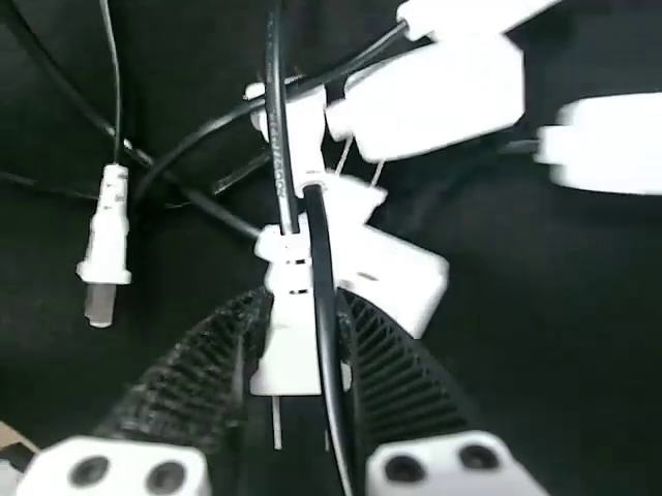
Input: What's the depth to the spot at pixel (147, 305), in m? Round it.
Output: The camera is 0.18 m from the spot at pixel (147, 305).
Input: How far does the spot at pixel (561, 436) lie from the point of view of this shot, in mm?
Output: I'd say 172 mm.
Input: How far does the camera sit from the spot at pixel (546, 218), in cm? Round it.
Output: About 16 cm.
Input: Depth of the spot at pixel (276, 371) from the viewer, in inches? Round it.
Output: I'd say 5 in.
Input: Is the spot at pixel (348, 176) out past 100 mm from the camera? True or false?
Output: true
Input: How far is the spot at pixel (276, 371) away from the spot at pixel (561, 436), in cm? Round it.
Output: Somewhere around 12 cm.
